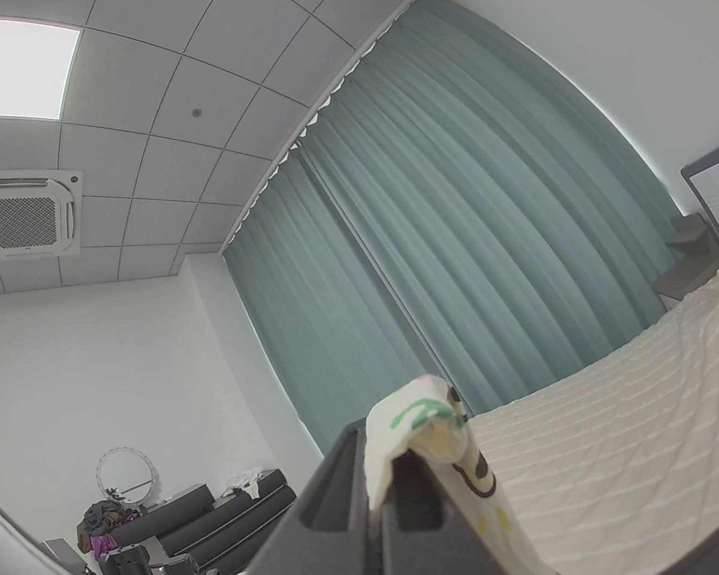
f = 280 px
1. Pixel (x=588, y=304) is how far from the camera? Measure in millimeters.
Somewhere near 1275 millimeters.
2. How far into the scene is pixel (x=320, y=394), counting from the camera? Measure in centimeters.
I'd estimate 250 centimeters.
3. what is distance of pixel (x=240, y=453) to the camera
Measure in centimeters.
I'd estimate 243 centimeters.
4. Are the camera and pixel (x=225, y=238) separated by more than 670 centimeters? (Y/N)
N
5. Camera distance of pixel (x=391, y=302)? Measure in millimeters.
Maybe 1971 millimeters.
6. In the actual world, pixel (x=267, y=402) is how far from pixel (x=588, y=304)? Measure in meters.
Close to 2.69 meters.
